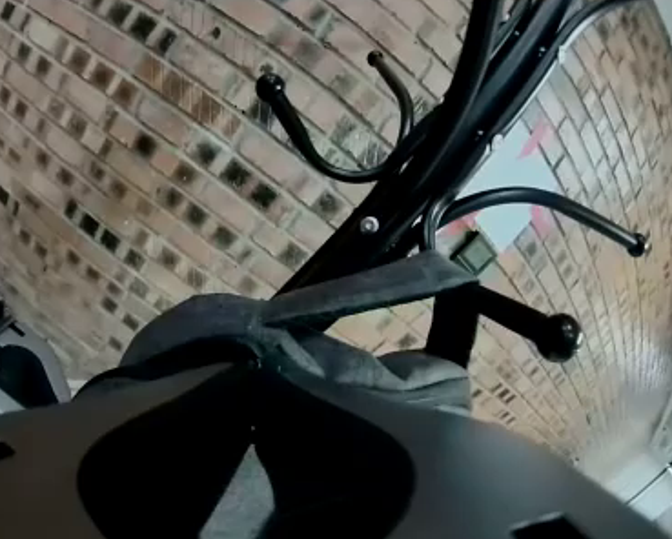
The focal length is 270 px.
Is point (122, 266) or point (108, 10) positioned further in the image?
point (122, 266)

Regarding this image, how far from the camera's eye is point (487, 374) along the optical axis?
32.51 inches

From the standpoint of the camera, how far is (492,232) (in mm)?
583

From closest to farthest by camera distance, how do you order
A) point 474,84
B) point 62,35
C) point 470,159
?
point 474,84, point 470,159, point 62,35

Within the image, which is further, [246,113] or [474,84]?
[246,113]

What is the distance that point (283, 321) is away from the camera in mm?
144

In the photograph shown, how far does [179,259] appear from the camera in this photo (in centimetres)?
51.2

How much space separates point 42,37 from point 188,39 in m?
0.35

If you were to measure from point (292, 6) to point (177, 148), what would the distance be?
0.32 meters

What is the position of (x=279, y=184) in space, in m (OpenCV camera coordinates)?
(-0.099, -0.154, 0.474)

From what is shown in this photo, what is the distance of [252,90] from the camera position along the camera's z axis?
385 mm

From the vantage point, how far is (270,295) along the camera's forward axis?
584 mm

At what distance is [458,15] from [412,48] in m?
0.12

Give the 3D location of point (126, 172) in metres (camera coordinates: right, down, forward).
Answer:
(-0.398, -0.184, 0.404)

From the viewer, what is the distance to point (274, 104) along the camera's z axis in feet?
0.55

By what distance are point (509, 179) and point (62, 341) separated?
126.2cm

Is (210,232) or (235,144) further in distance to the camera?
(210,232)

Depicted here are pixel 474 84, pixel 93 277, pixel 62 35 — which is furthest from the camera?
pixel 93 277

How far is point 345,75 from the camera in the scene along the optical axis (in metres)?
0.40

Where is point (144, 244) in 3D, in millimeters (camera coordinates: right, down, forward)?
(-399, -43, 483)

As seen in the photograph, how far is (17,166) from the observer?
32.8cm

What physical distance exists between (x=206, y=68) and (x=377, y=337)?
674mm

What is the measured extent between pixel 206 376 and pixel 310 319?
6.5cm
